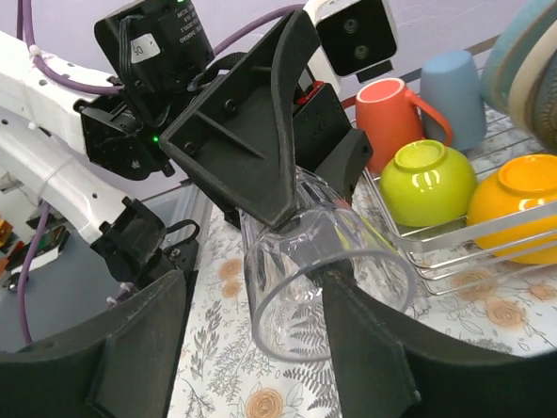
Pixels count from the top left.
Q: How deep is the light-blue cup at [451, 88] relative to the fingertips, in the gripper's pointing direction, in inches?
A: approx. 12.5 in
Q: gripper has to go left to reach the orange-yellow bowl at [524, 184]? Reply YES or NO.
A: NO
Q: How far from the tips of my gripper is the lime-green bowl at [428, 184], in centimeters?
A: approx. 30.5 cm
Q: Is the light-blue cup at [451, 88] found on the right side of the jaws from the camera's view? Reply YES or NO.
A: YES
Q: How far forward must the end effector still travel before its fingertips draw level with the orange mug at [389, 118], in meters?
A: approx. 0.305 m
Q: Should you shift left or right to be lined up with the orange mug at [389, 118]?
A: right
